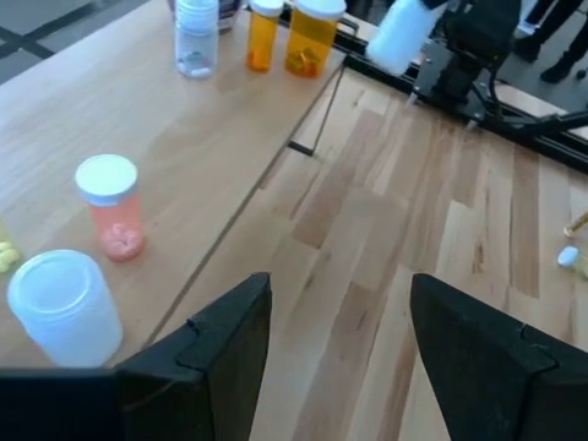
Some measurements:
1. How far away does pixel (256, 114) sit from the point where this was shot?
Roughly 332 mm
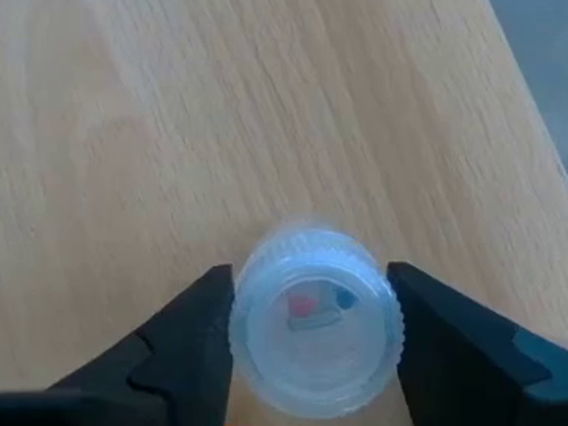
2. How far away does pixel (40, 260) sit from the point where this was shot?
Roughly 143 mm
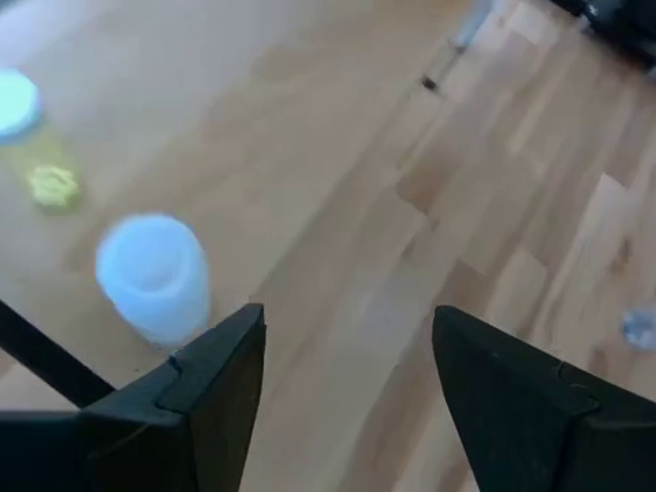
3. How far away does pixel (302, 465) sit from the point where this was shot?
Roughly 304 mm
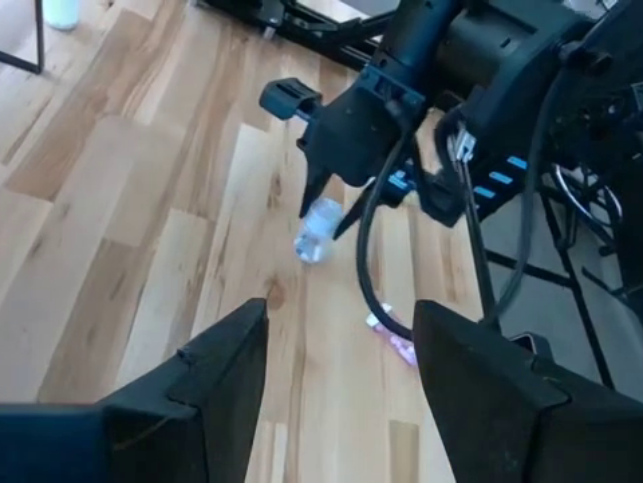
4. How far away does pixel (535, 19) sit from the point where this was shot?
Roughly 258 mm
